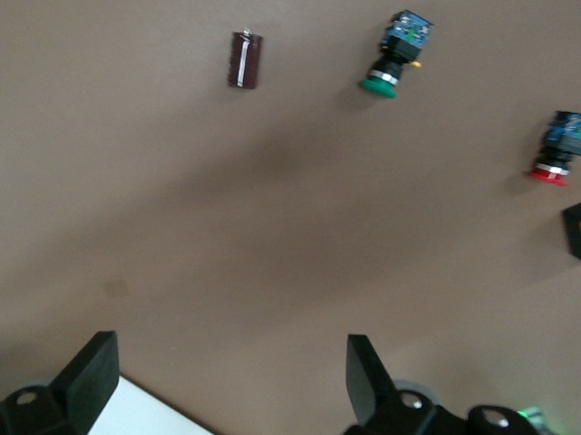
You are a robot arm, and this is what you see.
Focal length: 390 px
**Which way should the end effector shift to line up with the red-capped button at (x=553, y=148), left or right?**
Hmm, right.

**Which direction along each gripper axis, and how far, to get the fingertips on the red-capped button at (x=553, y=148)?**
Move the gripper 33.9 cm to the right, 8.6 cm up and 27.5 cm forward.

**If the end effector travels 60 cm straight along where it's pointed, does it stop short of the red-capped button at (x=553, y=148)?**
Nope.

